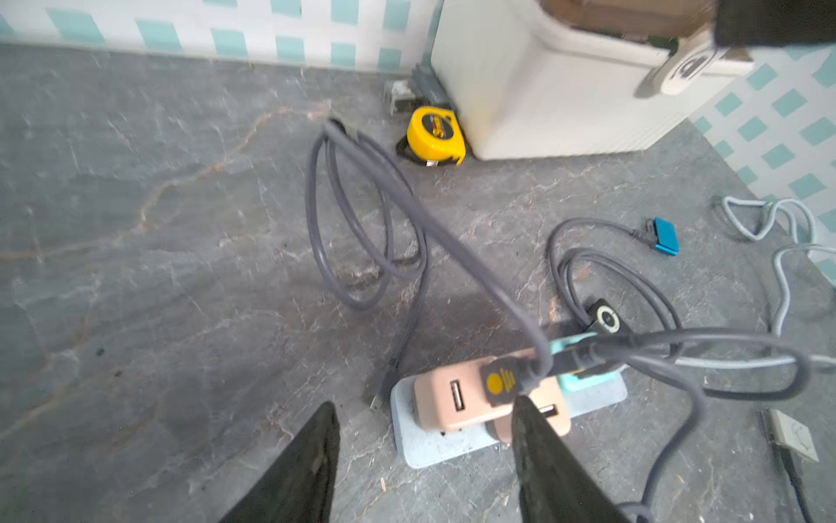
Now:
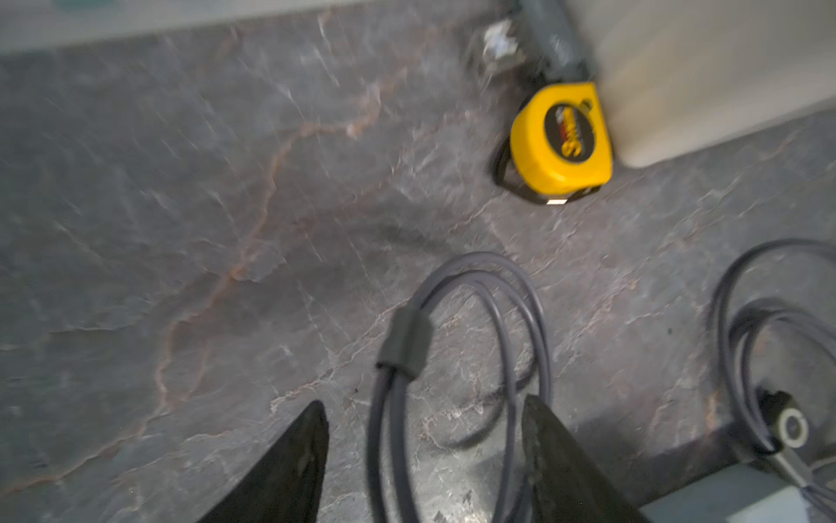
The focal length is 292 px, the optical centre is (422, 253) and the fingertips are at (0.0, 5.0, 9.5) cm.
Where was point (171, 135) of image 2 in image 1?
[198, 97]
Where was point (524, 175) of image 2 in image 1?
[412, 145]
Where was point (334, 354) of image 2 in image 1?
[274, 221]
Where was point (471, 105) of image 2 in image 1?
[386, 118]
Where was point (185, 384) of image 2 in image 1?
[160, 219]
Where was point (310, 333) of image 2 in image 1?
[260, 207]
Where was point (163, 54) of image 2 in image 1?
[206, 66]
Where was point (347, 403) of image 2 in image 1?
[276, 252]
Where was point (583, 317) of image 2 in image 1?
[454, 234]
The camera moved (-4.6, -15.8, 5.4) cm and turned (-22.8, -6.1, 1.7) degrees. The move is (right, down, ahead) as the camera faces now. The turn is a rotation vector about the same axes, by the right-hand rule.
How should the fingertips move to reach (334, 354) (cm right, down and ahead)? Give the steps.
Match in image 1: (274, 221)
Lens distortion: small
Without the rotation = (274, 221) rotated by (22.8, 6.1, -1.7) degrees = (293, 101)
Parallax in y = 101 - 354 = -253 px
Pixels from centre = 101 - 253 = -152 px
Depth = (focal length × move down - pixels from centre × move ahead) / parallax = (292 × (-15.8) - (-152) × 5.4) / (-253) = (-4613.6 - (-820.8)) / (-253) = -3792.8 / (-253) = 15.0 cm
Right of the camera ≈ -4.5 cm
Down from the camera ≈ 4.9 cm
Offset = (right, down, depth) - fingertips = (-4.5, 4.9, 15.0) - (0.0, 5.0, 9.5) = (-4.5, -0.1, 5.5) cm
Would closing now pinch that exact spot? no
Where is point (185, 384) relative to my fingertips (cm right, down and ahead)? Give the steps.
Match in image 1: (160, 219)
Lens distortion: small
Without the rotation = (160, 219) rotated by (22.8, 6.1, -1.7) degrees = (181, 106)
Parallax in y = 106 - 384 = -278 px
Pixels from centre = 106 - 253 = -147 px
Depth = (focal length × move down - pixels from centre × move ahead) / parallax = (292 × (-15.8) - (-147) × 5.4) / (-278) = (-4613.6 - (-793.8)) / (-278) = -3819.8 / (-278) = 13.7 cm
Right of the camera ≈ -11.1 cm
Down from the camera ≈ 5.8 cm
Offset = (right, down, depth) - fingertips = (-11.1, 5.8, 13.7) - (0.0, 5.0, 9.5) = (-11.1, 0.8, 4.2) cm
Would closing now pinch that exact spot? no
